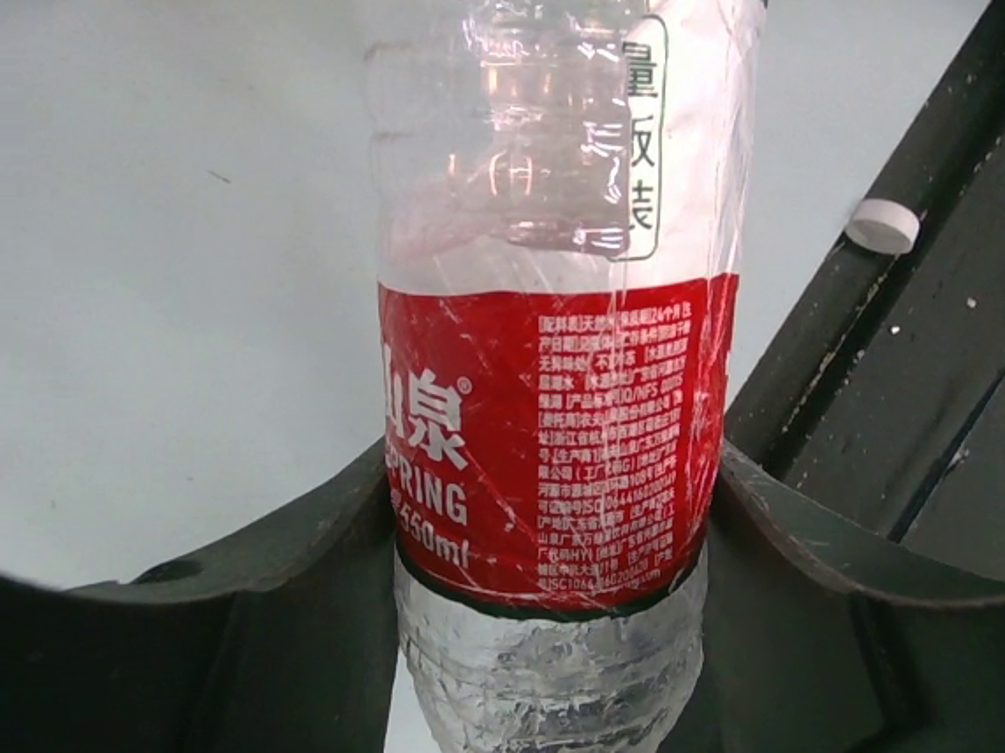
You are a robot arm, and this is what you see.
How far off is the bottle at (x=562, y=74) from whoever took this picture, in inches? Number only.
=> 2.8
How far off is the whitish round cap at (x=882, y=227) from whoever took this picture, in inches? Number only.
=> 11.6
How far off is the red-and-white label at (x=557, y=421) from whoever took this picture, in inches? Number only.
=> 3.2
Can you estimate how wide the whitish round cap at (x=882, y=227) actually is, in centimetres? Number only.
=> 2.7
